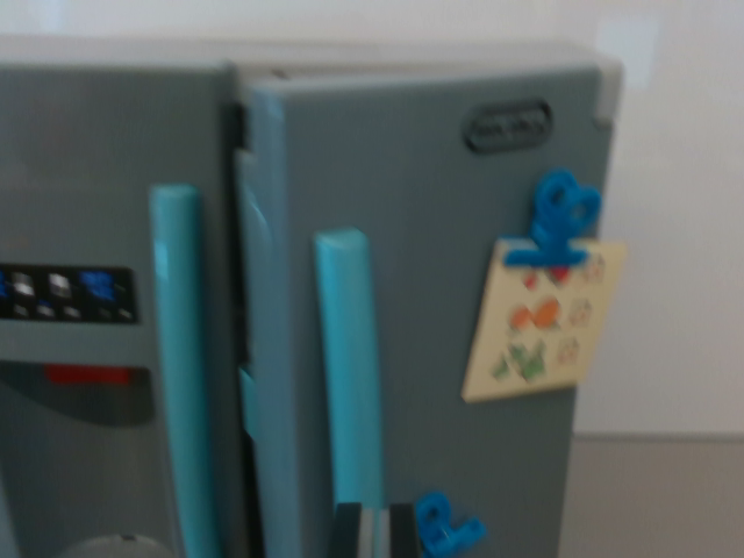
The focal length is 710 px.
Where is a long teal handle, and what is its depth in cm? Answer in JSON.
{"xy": [174, 202], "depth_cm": 30.1}
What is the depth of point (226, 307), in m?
0.325
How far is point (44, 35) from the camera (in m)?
0.570
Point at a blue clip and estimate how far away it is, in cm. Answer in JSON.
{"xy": [566, 206], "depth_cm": 30.5}
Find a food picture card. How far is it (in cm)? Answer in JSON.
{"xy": [541, 320], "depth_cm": 32.8}
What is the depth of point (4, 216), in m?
0.308
